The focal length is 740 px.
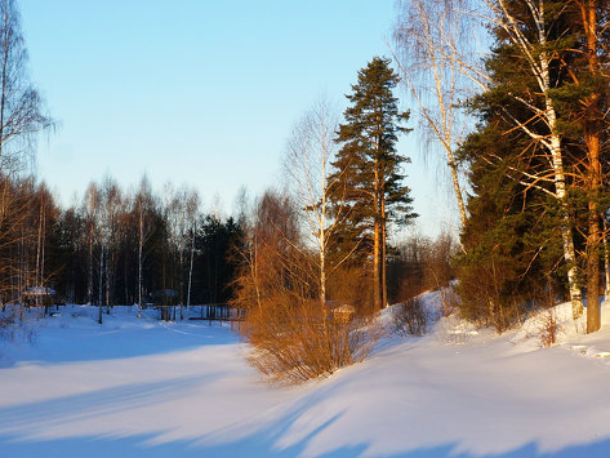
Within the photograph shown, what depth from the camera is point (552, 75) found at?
59.5 ft

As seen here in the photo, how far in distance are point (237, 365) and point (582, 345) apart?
11866mm

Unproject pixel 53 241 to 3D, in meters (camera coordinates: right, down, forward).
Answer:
(-17.82, 0.96, 51.82)

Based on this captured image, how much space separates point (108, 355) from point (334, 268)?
1010 centimetres

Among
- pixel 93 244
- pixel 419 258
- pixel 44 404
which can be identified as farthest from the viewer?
pixel 93 244

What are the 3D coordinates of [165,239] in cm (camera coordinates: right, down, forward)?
(-1133, 89, 5954)

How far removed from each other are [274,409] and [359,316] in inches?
230

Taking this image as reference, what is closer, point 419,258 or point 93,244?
point 419,258

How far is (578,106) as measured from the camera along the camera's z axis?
672 inches

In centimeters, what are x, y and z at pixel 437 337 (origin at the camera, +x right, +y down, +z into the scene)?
(395, 326, 2217)

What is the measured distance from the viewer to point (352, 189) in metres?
33.3

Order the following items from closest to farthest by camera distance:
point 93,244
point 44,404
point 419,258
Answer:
point 44,404 → point 419,258 → point 93,244

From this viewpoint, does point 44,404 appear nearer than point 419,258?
Yes

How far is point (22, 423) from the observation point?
1395cm

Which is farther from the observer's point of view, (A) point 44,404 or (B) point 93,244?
(B) point 93,244

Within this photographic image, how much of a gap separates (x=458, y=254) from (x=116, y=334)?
19396 mm

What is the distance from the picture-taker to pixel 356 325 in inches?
735

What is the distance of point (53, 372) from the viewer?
22.1 metres

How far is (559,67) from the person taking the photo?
18.0 m

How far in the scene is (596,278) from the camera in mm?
16993

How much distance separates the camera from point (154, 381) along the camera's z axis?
2105 cm

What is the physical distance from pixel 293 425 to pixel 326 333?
4707 mm

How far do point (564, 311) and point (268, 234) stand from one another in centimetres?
1116
